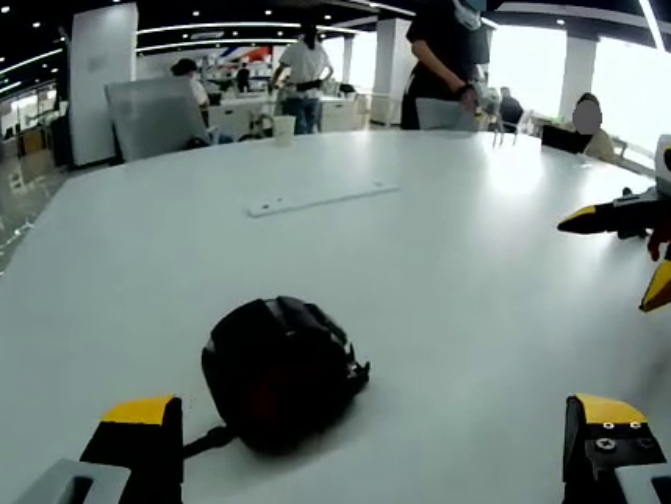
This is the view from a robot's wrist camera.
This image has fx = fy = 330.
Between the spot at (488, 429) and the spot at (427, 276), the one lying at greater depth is the spot at (427, 276).
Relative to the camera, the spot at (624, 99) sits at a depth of 3175mm.
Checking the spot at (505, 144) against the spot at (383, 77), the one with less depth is the spot at (505, 144).
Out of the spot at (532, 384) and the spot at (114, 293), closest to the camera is the spot at (532, 384).
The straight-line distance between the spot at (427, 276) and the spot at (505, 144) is 1290mm.
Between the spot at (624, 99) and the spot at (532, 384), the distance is 5707mm.
